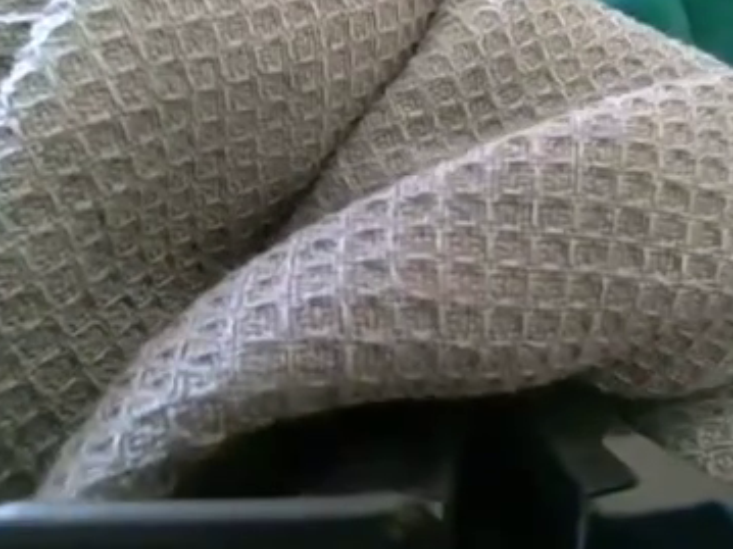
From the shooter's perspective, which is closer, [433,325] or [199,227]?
[433,325]

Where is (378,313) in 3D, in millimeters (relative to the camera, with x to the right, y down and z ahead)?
(1, 4, 67)

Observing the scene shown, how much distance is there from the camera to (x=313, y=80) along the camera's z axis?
0.091m

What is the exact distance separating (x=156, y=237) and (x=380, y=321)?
0.038 meters

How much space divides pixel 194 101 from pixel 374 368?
0.043 m

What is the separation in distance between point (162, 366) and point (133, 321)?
0.063ft

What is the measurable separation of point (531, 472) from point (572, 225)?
0.090ft

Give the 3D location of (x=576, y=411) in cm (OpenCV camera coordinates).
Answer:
(2.4, 1.6, 7.6)

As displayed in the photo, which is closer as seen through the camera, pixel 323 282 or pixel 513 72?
pixel 323 282

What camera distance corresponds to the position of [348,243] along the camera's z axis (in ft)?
0.233

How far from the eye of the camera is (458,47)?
94 millimetres

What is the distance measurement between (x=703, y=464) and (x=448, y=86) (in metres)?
0.059

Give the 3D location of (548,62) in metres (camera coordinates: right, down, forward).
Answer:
(0.027, -0.031, 0.093)

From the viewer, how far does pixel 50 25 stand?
83 mm

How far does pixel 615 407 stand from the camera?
0.078 metres

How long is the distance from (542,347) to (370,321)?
0.018 meters

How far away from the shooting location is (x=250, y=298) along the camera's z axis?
0.234ft

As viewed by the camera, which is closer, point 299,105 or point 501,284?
point 501,284

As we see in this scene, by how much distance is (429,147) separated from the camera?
0.092 metres

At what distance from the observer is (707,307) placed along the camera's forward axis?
71 millimetres

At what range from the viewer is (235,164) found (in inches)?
3.54
